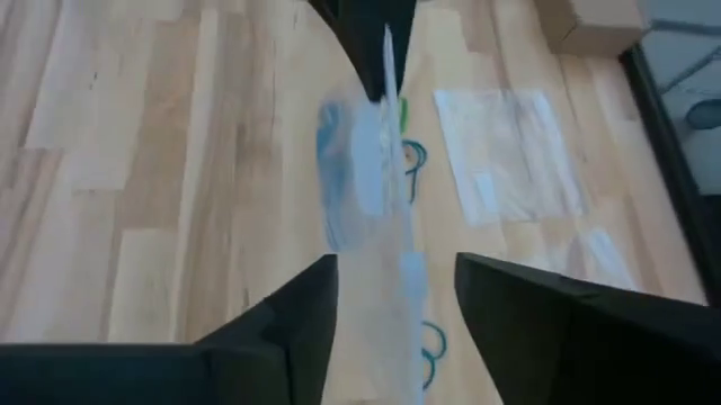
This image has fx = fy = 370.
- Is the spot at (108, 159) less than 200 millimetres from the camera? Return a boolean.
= False
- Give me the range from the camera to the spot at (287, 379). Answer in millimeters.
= 64
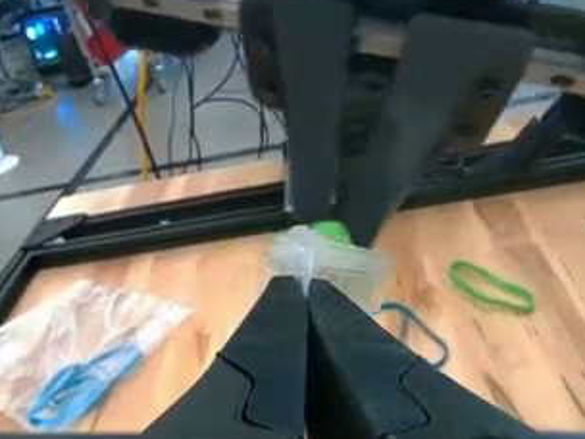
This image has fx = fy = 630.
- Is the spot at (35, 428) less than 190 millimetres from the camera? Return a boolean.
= False
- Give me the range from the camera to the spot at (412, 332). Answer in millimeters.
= 469
